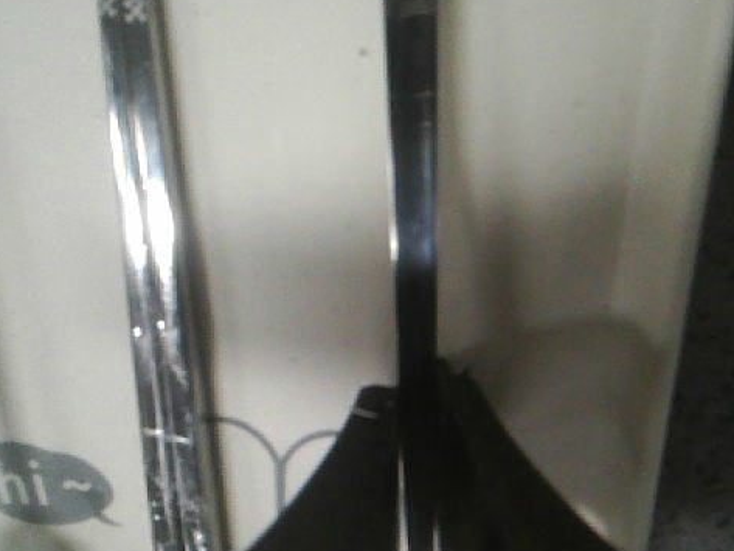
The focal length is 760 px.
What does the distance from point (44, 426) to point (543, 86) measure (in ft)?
0.370

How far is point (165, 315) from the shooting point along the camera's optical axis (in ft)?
0.451

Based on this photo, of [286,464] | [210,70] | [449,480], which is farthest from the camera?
[286,464]

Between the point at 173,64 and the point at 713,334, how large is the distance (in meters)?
0.095

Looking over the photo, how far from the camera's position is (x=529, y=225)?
11.7cm

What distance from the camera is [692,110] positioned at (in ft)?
0.341

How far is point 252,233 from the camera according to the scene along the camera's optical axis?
0.129 meters

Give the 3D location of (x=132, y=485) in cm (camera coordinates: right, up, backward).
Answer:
(-4.5, -4.0, -15.3)

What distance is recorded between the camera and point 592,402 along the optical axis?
12.4cm

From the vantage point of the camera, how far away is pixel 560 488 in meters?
0.129

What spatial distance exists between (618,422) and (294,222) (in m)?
0.062

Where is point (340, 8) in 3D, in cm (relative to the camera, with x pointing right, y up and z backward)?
(-0.4, 4.0, -11.3)

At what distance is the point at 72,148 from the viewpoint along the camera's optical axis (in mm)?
132

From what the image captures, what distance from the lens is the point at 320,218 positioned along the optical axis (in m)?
0.125

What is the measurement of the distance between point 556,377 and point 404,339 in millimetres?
25

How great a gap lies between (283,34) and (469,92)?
0.030 meters

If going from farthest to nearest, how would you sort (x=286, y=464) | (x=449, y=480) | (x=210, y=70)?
(x=286, y=464)
(x=210, y=70)
(x=449, y=480)

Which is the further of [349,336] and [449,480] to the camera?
[349,336]

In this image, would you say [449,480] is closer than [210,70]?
Yes

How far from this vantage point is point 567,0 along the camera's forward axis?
0.343 feet

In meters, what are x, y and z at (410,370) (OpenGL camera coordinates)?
(0.007, -0.015, -0.124)

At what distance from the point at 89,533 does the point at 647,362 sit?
0.372 feet

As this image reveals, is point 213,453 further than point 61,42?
Yes
